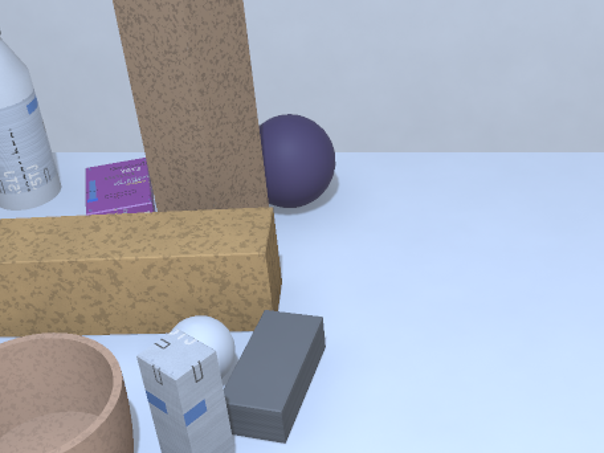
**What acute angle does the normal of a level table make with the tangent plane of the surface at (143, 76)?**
approx. 0°

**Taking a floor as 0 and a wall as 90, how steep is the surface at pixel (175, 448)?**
approx. 90°

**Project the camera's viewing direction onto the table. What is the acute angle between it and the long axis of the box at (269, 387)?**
approx. 20°

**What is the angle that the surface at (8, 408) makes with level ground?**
approx. 82°

